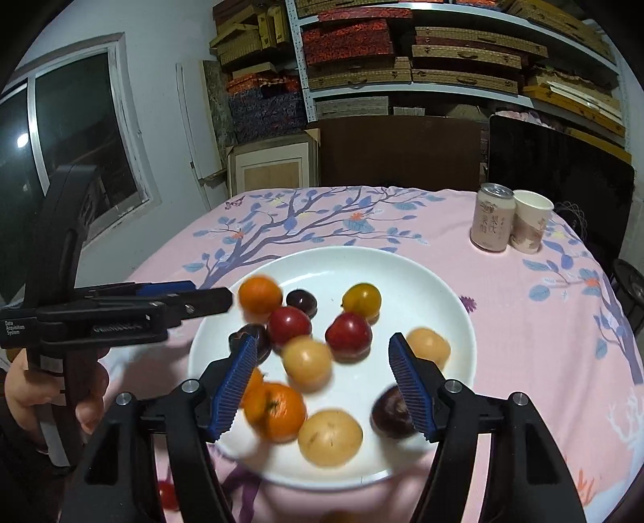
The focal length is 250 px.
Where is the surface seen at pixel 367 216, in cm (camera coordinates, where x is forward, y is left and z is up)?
(42.8, -7.8, 10.3)

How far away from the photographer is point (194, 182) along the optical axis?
1.312 metres

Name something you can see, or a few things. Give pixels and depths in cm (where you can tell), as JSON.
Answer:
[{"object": "can", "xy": [493, 218], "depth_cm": 28.0}, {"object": "shelves", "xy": [442, 61]}]

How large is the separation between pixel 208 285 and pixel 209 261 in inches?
2.73

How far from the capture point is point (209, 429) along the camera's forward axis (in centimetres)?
6.1

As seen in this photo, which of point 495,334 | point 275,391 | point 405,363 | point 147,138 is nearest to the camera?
point 405,363

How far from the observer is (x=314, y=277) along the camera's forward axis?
0.295 m

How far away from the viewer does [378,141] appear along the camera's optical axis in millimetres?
1081

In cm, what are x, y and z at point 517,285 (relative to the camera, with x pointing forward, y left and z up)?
(24.7, -24.8, -1.5)

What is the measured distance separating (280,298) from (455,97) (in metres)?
1.280

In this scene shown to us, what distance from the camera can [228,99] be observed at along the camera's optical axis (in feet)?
4.225

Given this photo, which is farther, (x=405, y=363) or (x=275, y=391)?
(x=275, y=391)

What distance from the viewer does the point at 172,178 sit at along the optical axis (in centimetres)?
117.0

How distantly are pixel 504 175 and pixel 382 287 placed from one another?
1.037 m

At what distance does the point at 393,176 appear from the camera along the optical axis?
1144mm

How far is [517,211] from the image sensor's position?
0.271m

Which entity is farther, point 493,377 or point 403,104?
point 403,104

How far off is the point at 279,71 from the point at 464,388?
6.480ft
